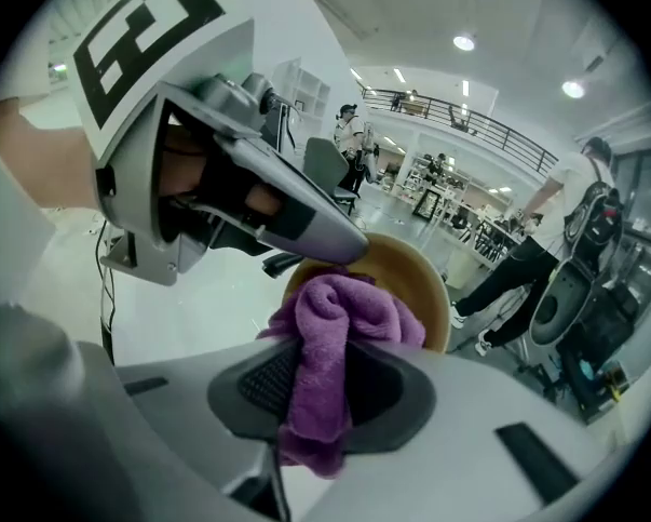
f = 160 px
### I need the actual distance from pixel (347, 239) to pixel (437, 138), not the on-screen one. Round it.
roughly 18 feet

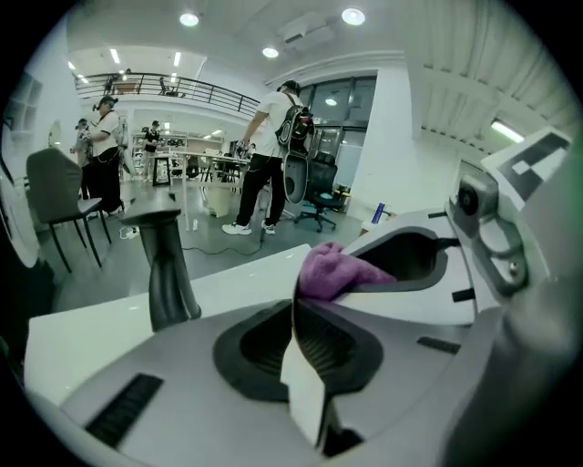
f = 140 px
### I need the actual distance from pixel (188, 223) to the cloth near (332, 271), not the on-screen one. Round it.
roughly 5 feet

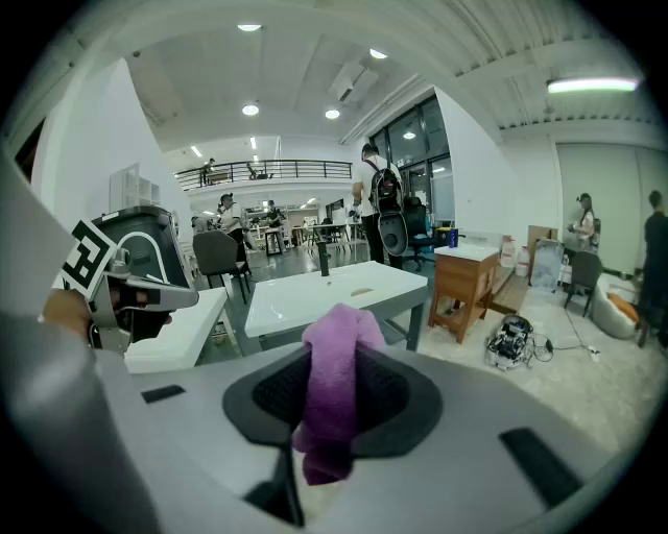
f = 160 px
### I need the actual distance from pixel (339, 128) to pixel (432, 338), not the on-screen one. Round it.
roughly 23 feet

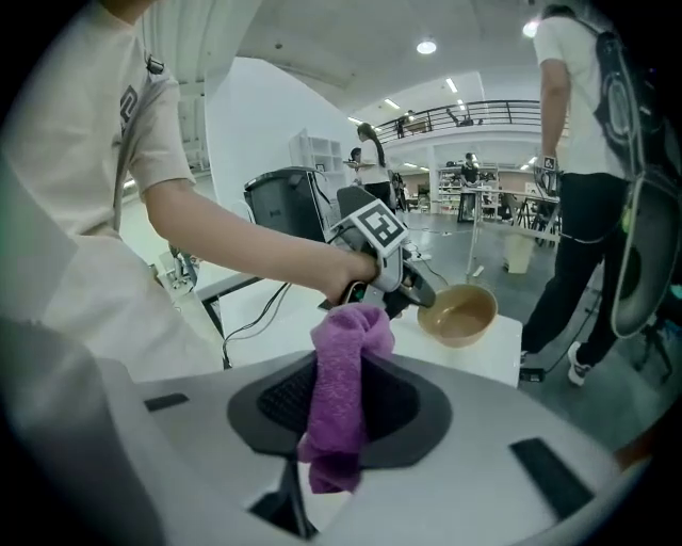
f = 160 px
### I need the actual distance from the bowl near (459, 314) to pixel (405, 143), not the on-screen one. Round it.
roughly 18 feet

